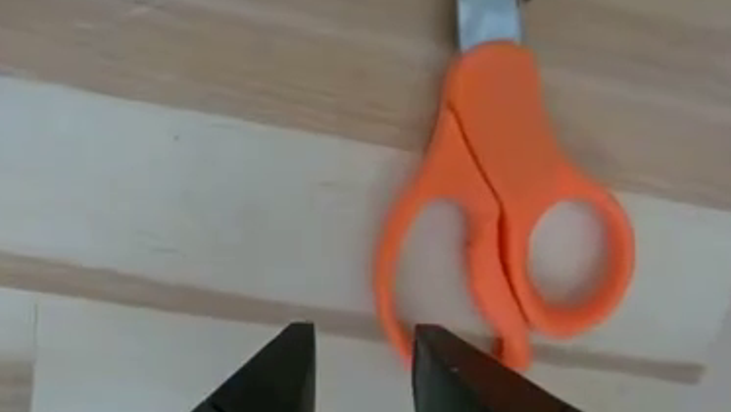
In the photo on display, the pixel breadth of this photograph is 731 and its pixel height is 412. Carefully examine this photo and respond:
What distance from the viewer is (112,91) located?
0.12 meters

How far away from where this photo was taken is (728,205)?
0.15 m

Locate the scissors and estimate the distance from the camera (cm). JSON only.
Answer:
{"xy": [502, 220], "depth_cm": 13.9}

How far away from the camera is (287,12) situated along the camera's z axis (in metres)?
0.12

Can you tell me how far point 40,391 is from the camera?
0.439 ft

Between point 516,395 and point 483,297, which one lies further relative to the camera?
point 483,297

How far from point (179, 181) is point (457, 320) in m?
0.07

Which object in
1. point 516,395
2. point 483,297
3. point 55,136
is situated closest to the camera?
point 516,395

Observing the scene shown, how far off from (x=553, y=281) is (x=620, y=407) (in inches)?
1.61

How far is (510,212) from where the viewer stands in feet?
0.45

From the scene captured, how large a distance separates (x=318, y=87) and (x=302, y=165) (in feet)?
0.05

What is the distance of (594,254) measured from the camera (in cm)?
14.7

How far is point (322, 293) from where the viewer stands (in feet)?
0.46

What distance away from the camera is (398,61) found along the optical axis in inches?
5.02

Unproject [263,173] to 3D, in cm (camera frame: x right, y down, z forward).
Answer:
(-2.1, -0.6, 12.9)

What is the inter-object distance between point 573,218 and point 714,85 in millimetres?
39

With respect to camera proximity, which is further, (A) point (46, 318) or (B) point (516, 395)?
(A) point (46, 318)

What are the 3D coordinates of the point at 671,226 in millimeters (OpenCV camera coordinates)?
(68, 5, 149)
